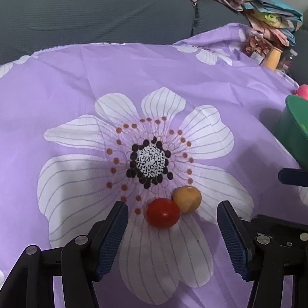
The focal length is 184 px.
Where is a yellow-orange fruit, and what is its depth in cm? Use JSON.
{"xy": [187, 199], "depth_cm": 16.1}
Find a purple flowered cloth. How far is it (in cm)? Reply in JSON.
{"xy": [56, 95], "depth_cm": 20.8}
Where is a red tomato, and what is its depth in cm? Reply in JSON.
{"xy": [163, 213], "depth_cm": 14.7}
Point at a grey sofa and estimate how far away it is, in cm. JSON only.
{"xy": [80, 14], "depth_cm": 31.6}
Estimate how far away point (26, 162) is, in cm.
13.3
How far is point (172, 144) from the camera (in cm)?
19.9
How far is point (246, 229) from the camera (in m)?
0.084
